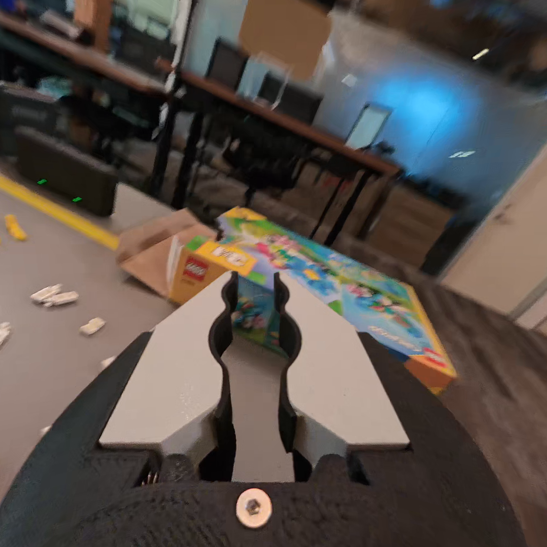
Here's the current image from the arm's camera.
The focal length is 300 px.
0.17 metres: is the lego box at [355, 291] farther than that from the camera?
Yes.
